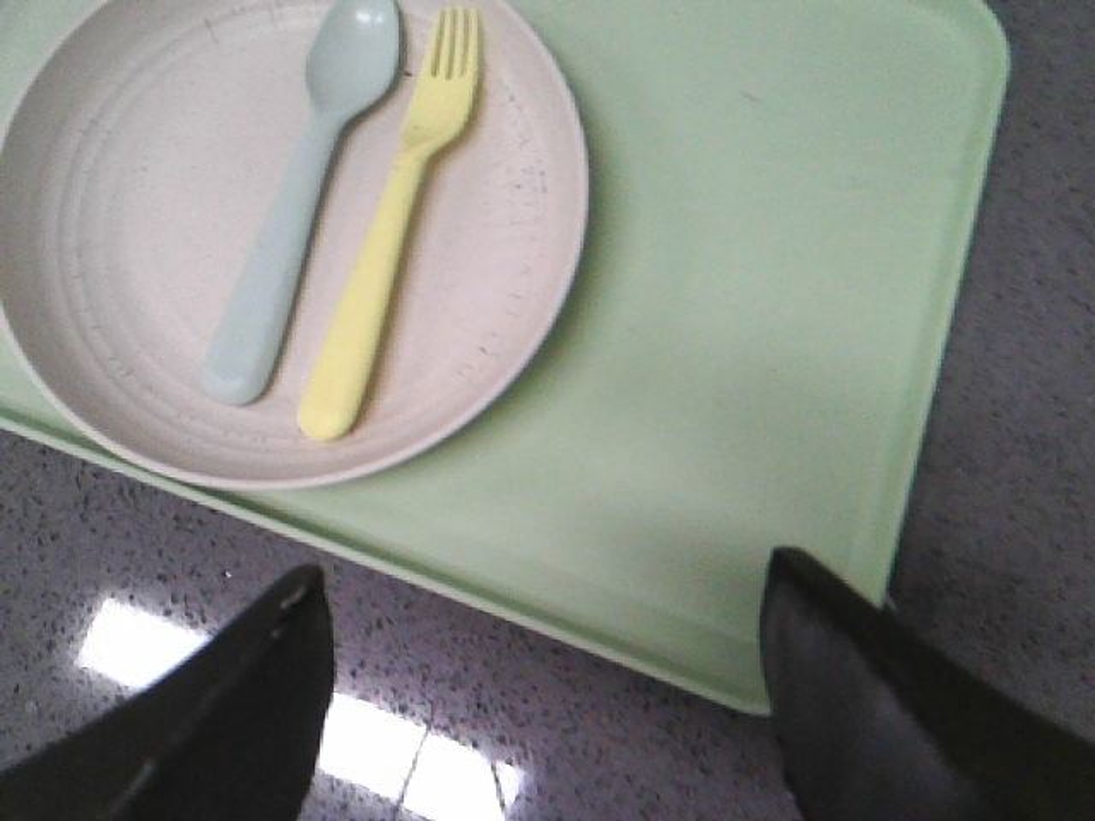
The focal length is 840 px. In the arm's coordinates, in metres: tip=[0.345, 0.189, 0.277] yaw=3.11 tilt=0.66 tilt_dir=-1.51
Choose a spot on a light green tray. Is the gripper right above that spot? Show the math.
Light green tray: pixel (721, 406)
Going straight down, the gripper lands at: (598, 635)
Error right in the picture ~ 0.045 m
Error up in the picture ~ 0.073 m
Picture right, in the arm's axes = (cos(yaw), sin(yaw)) = (cos(3.11), sin(3.11)) = (-1.000, 0.032)
Picture up, in the arm's axes = (-sin(yaw), cos(yaw)) = (-0.032, -1.000)
Move = error right * picture right + error up * picture up = 0.045 * (-1.000, 0.032) + 0.073 * (-0.032, -1.000) = (-0.047, -0.072) m
Goal = tip + move = (0.345, 0.189) + (-0.047, -0.072) = (0.298, 0.117) m
Length of the move = sqrt((-0.047)**2 + (-0.072)**2) = 0.086 m
Lined up (within 0.02 m)? 0.086 >= 0.02, so no
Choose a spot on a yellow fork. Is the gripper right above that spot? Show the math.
Yellow fork: pixel (442, 98)
Going straight down, the gripper lands at: (598, 635)
Error right in the picture ~ -0.048 m
Error up in the picture ~ 0.188 m
Picture right, in the arm's axes = (cos(yaw), sin(yaw)) = (cos(3.11), sin(3.11)) = (-1.000, 0.032)
Picture up, in the arm's axes = (-sin(yaw), cos(yaw)) = (-0.032, -1.000)
Move = error right * picture right + error up * picture up = -0.048 * (-1.000, 0.032) + 0.188 * (-0.032, -1.000) = (0.042, -0.190) m
Goal = tip + move = (0.345, 0.189) + (0.042, -0.190) = (0.387, -0.001) m
Length of the move = sqrt(0.042**2 + (-0.190)**2) = 0.195 m
Lined up (within 0.02 m)? 0.195 >= 0.02, so no
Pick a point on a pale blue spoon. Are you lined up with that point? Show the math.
Pale blue spoon: pixel (355, 50)
Going straight down, the gripper lands at: (598, 635)
Error right in the picture ~ -0.079 m
Error up in the picture ~ 0.206 m
Picture right, in the arm's axes = (cos(yaw), sin(yaw)) = (cos(3.11), sin(3.11)) = (-1.000, 0.032)
Picture up, in the arm's axes = (-sin(yaw), cos(yaw)) = (-0.032, -1.000)
Move = error right * picture right + error up * picture up = -0.079 * (-1.000, 0.032) + 0.206 * (-0.032, -1.000) = (0.072, -0.209) m
Goal = tip + move = (0.345, 0.189) + (0.072, -0.209) = (0.417, -0.020) m
Length of the move = sqrt(0.072**2 + (-0.209)**2) = 0.221 m
Lined up (within 0.02 m)? 0.221 >= 0.02, so no
